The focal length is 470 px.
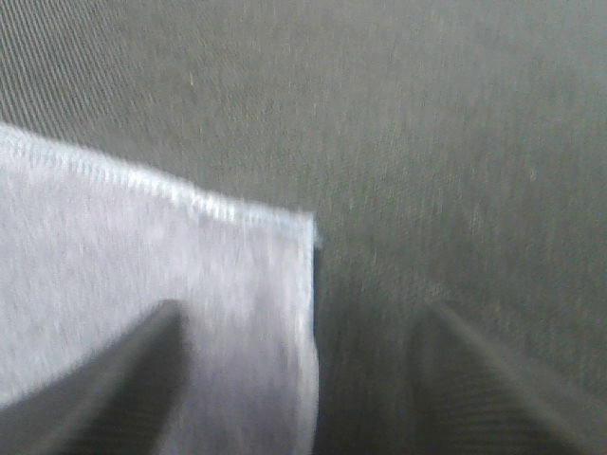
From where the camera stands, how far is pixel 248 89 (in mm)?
188

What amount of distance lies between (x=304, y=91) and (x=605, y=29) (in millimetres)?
204

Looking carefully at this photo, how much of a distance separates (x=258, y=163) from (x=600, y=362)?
138mm

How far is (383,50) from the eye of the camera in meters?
0.221

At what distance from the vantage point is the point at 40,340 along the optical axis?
4.99 inches

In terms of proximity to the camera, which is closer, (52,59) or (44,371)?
(44,371)

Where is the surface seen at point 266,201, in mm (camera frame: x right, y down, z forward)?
(-13, -3, 164)

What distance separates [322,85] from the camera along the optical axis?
20.0 centimetres

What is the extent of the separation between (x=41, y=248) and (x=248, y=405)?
0.245 ft

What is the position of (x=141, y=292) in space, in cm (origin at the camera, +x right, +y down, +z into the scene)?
(-4.7, 2.4, 13.9)

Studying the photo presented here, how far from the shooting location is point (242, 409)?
13.0cm

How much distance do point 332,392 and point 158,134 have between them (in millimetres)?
104

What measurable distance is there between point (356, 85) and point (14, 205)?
0.136 meters

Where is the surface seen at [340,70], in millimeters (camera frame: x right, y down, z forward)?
(16, -61, 207)

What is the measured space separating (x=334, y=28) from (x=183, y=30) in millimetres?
69

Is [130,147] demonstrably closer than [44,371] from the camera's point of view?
No

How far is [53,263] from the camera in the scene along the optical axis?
0.452 feet

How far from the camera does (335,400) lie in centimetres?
13.7

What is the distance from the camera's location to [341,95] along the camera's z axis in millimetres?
200

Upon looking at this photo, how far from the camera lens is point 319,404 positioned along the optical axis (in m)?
0.135
